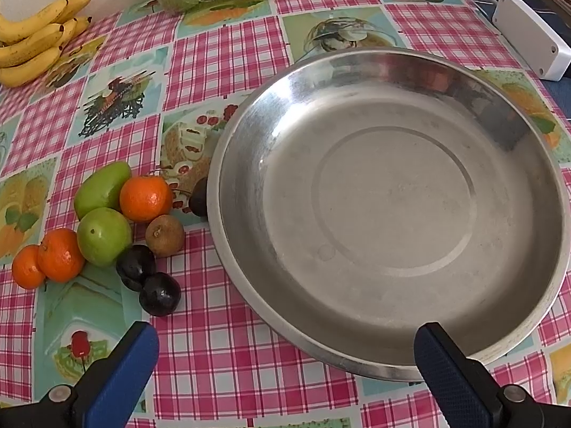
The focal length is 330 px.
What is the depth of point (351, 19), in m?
0.294
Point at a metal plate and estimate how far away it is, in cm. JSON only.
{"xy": [372, 203], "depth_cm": 20.9}
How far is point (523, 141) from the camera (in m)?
0.185
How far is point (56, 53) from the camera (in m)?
0.365
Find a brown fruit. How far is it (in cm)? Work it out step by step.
Location: (166, 235)
Endpoints: (155, 217), (174, 254)
Apparent size = √((174 − 155)² + (254 − 217)²) = 42 px
Physical size ≈ 2.6 cm
Depth = focal length × physical size ÷ apparent size = 330 × 2.6 ÷ 42 = 20.4 cm
